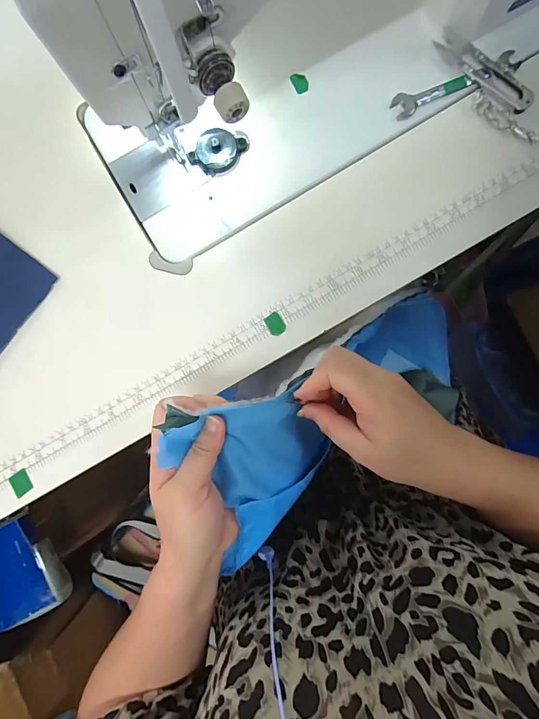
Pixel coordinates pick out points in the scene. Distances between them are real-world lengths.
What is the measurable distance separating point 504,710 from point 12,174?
0.527m

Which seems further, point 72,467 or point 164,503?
point 72,467

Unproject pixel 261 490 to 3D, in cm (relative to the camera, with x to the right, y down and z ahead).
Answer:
(-0.6, 9.7, 27.2)

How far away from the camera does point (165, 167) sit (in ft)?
1.126

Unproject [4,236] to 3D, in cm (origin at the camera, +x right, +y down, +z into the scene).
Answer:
(-24.9, -11.5, 34.3)

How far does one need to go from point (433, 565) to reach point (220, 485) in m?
0.150

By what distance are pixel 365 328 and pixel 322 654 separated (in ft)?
0.815

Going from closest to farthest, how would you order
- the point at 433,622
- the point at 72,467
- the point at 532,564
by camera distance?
the point at 433,622 → the point at 532,564 → the point at 72,467

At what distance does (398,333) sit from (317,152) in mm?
234

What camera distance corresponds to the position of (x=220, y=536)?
0.838 ft

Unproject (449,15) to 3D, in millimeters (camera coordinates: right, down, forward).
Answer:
(159, -303, 322)

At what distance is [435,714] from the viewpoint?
179mm

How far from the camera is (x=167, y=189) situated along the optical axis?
0.344 metres

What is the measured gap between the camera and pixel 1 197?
0.348 meters

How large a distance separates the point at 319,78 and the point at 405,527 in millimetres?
402

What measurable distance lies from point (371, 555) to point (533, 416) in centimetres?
61.4

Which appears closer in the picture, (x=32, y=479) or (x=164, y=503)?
(x=164, y=503)

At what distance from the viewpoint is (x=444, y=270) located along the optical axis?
2.351 ft

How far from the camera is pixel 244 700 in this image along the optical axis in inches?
7.94

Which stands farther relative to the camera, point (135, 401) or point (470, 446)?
point (135, 401)

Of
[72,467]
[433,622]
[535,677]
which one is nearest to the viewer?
[535,677]

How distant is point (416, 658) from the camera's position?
0.658 feet

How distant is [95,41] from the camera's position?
0.174 m
